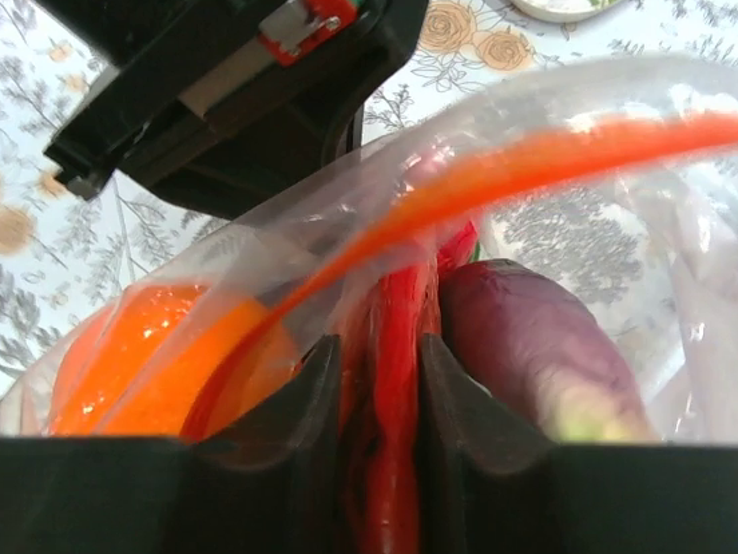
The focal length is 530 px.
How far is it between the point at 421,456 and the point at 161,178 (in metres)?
0.106

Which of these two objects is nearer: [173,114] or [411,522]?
[411,522]

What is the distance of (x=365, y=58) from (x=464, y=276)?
0.086 m

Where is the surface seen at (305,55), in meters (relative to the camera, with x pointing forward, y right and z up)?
(0.099, -0.012, 0.042)

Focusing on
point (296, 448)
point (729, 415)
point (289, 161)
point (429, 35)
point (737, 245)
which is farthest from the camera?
point (429, 35)

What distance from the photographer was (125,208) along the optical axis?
30.7 centimetres

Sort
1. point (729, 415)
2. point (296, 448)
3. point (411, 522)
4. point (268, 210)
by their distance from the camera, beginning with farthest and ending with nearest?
point (729, 415), point (268, 210), point (411, 522), point (296, 448)

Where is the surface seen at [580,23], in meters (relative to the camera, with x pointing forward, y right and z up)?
(0.307, 0.126, 0.151)

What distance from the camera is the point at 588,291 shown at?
263mm

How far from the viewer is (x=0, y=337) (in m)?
0.293

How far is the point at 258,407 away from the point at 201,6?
0.234 feet

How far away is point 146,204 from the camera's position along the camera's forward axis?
306 mm

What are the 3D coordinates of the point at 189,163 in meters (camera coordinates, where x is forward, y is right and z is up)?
(0.148, -0.050, 0.031)

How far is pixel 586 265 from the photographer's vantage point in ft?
0.875

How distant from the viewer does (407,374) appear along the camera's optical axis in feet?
0.374

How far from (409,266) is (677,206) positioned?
200 millimetres

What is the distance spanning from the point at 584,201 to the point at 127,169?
0.224 m

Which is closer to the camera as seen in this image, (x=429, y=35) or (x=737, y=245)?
(x=737, y=245)

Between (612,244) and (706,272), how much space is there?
0.154 feet

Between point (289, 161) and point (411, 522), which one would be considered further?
point (289, 161)

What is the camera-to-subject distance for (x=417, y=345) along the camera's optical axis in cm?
12.5

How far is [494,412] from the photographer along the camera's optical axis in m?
0.089

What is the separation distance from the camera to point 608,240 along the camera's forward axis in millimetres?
269
